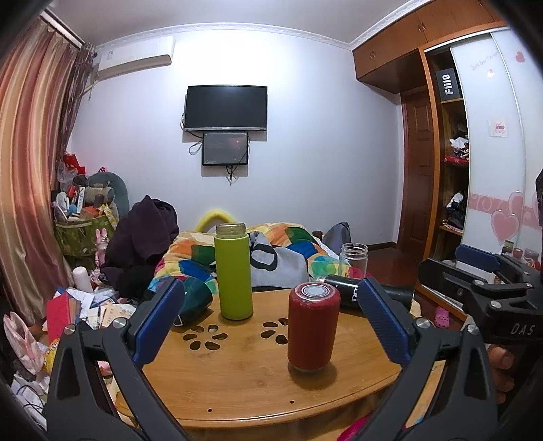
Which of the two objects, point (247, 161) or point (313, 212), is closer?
point (247, 161)

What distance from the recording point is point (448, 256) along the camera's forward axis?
52.24 inches

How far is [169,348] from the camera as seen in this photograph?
0.257m

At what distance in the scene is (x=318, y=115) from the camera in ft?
6.137

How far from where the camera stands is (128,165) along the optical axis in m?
1.552

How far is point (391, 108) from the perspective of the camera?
6.720 ft

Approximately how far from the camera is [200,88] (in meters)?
1.514

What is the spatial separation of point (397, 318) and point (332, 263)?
2.474ft

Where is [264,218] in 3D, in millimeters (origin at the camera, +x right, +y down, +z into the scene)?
(-65, -9, 1965)

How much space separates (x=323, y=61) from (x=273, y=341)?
96.97 inches

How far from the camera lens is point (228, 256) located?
1.115ft

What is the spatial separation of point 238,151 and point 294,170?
555 mm

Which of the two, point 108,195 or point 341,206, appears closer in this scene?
point 108,195

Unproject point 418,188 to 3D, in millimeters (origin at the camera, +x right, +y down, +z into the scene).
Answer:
(1701, -362, 1974)

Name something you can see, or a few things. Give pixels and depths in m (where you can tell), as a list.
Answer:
- black flask [343,293]
- red cup [313,329]: 0.201 m
- clear glass jar [352,259]
- round wooden table [244,383]: 0.208 m
- green bottle [234,271]: 0.346 m

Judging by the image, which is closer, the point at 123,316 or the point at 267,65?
the point at 123,316

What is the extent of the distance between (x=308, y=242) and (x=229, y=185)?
105.2 cm

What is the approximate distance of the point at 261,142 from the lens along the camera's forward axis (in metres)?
1.807
